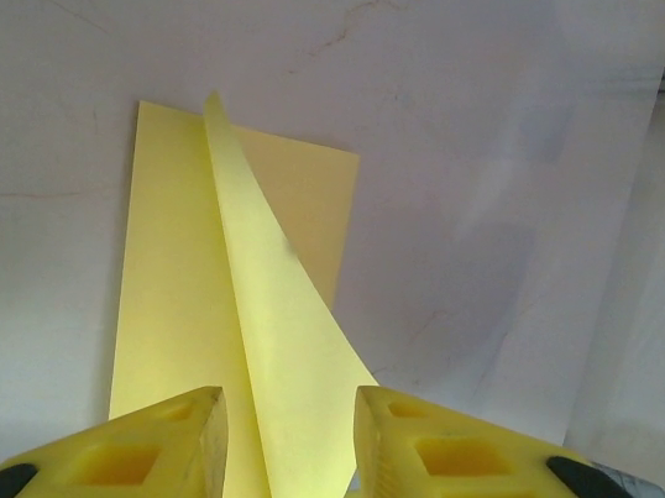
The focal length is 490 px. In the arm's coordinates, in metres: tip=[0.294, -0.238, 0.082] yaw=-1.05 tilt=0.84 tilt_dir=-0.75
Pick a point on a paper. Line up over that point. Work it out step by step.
Paper: pixel (223, 308)
Where the gripper would land: (121, 320)
Error right in the image ≈ 0.035 m
Error up in the image ≈ -0.007 m, ignoring height (the point only appears above the landing spot because of the viewpoint)
Image right, in the arm's axes = (cos(yaw), sin(yaw)) = (cos(-1.05), sin(-1.05)) = (0.498, -0.867)
Image up, in the arm's axes = (-sin(yaw), cos(yaw)) = (0.867, 0.498)
Move = error right · image right + error up · image up = 0.035 · (0.498, -0.867) + (-0.007) · (0.867, 0.498) = (0.011, -0.034) m
Target = tip + move = (0.294, -0.238) + (0.011, -0.034) = (0.305, -0.272) m
Length of the move = √(0.011² + (-0.034)²) = 0.036 m
Lined up before the move (within 0.02 m)? 0.036 ≥ 0.02, so no
